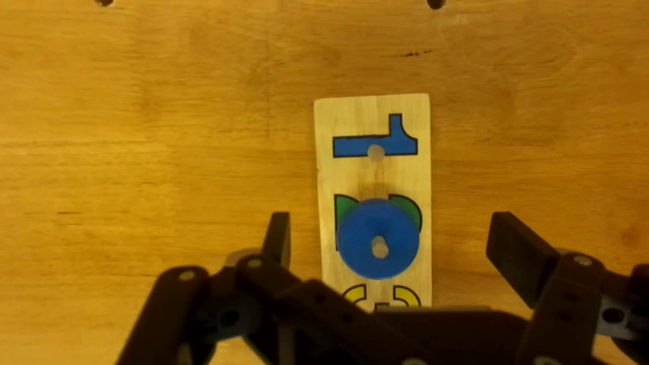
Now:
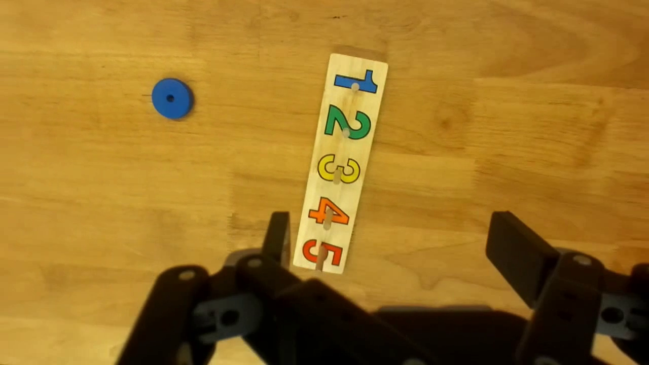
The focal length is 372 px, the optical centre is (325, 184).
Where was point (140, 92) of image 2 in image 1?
[54, 207]
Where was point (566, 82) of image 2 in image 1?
out of view
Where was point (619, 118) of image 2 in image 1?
out of view
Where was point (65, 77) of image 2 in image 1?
out of view
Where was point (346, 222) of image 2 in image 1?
out of view
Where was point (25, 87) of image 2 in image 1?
out of view
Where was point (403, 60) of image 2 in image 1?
[543, 124]
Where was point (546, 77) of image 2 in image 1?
out of view
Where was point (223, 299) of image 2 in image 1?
on the gripper
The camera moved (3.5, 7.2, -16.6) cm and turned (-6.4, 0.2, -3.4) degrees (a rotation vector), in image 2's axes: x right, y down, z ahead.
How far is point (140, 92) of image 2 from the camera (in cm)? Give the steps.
Same point in image 1: (54, 207)
Lens distortion: small
Corrected for the turn = (54, 207) rotated by (6.4, -0.2, 3.4) degrees = (52, 149)
Parallax in x = 52 - 140 = -88 px
Pixels from centre = 52 - 325 = -273 px
Depth = (focal length * move right - pixels from centre * move ahead) / parallax = (372 * 3.5 - (-273) * (-16.6)) / (-88) = (1302 - 4531.8) / (-88) = -3229.8 / (-88) = 36.7 cm
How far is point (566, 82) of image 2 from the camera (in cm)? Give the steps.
Same point in image 1: out of view, so can't triangulate
Depth by eye ~ 34.0 cm
